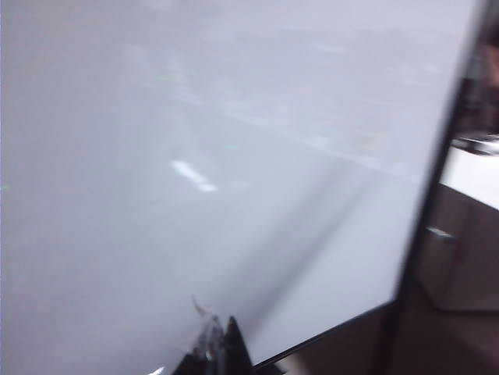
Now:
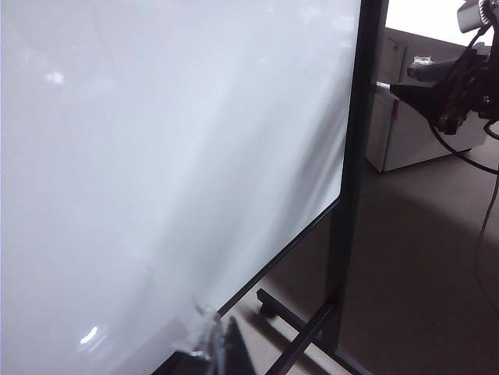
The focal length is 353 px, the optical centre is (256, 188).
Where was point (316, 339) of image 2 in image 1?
out of view
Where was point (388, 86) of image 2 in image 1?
[434, 231]
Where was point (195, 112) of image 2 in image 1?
[318, 219]
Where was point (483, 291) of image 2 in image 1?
out of view
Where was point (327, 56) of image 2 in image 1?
[394, 205]
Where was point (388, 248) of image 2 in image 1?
out of view
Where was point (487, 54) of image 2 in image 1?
out of view
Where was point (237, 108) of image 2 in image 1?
[338, 222]
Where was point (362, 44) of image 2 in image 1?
[419, 203]
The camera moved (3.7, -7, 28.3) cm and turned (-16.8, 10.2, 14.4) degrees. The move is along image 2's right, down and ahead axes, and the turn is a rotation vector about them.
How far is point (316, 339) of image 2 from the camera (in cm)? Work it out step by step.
Match in image 1: out of view, so can't triangulate
Depth ~ 103.0 cm
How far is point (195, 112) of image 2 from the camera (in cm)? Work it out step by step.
Match in image 1: (318, 219)
Lens distortion: small
Corrected for the turn = (318, 219) rotated by (16.8, -10.2, -14.4) degrees = (248, 107)
Shift in x = 248 - 195 = 53 px
Pixels from centre = 248 - 256 = -8 px
Depth = (focal length * move right - pixels from centre * move ahead) / shift = (353 * 3.7 - (-8) * 28.3) / 53 = (1306.1 - (-226.4)) / 53 = 1532.5 / 53 = 28.9 cm
